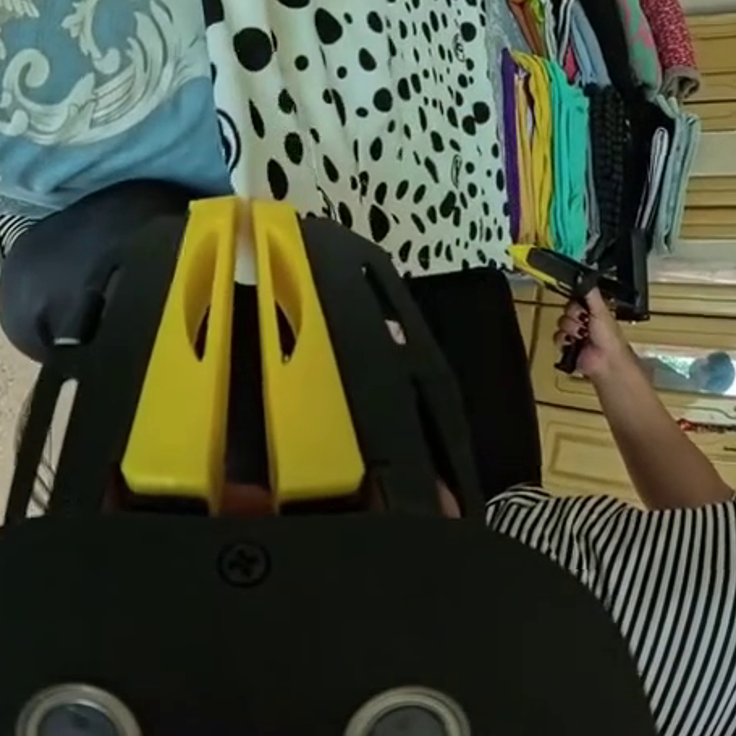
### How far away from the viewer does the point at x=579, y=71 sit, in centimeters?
111

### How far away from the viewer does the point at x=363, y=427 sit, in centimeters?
8

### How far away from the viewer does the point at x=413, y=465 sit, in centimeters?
8

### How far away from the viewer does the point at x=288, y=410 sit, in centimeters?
8

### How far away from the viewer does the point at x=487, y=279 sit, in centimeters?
69

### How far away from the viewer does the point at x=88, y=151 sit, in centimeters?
17

